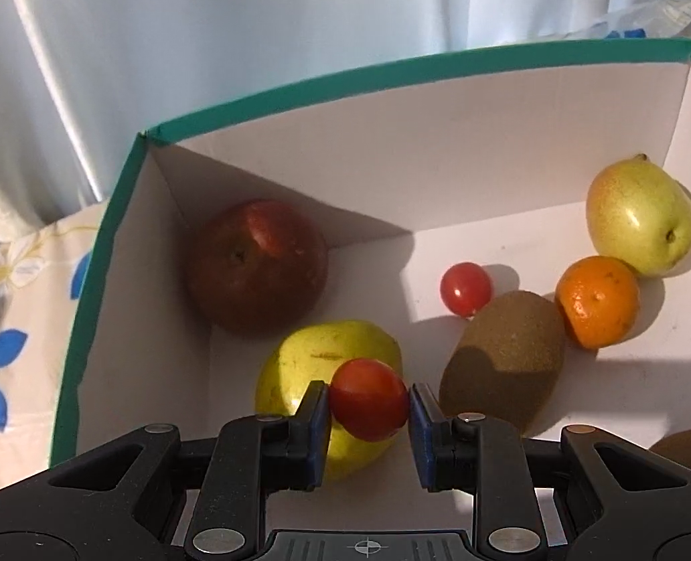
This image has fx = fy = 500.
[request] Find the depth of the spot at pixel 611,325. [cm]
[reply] Around 19.6 centimetres
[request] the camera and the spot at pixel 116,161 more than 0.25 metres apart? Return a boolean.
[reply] True
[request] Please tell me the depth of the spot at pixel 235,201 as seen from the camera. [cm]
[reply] Around 25.2 centimetres
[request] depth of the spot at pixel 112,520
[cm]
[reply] Around 6.2 centimetres
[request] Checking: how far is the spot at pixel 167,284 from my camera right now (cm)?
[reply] Around 22.0 centimetres
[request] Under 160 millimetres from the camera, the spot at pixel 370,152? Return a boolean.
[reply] False
